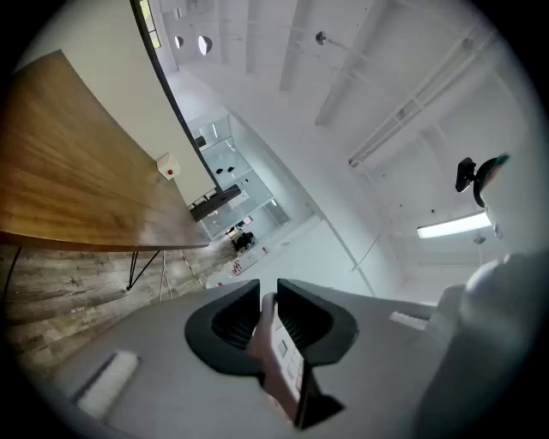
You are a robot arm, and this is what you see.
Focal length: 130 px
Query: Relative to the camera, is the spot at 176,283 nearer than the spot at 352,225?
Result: yes
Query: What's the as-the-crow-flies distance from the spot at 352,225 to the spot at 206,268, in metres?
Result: approximately 2.70 m
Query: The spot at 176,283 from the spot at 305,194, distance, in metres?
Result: approximately 2.20 m
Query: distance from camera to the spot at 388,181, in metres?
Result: approximately 1.90 m
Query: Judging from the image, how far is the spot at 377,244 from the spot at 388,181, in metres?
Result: approximately 1.21 m
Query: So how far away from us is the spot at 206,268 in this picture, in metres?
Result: approximately 2.10 m
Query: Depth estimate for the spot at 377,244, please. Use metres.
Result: approximately 2.03 m
